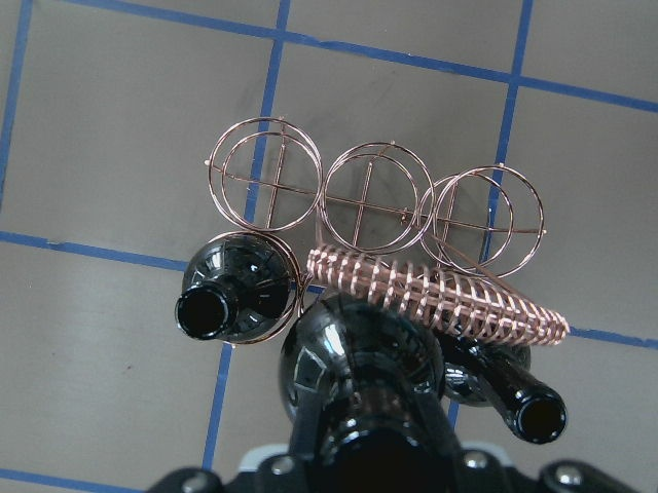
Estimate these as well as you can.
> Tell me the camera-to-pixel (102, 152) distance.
Estimated at 459 mm.
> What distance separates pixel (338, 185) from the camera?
Close to 467 mm.
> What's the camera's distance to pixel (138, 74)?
Somewhere near 456 mm.
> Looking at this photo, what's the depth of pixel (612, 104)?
The camera is 471 mm from pixel (612, 104).
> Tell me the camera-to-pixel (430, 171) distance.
That's 469 mm.
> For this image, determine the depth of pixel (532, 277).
About 479 mm from the camera.
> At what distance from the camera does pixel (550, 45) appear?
I'd estimate 466 mm.
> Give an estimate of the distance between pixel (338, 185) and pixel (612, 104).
284 mm
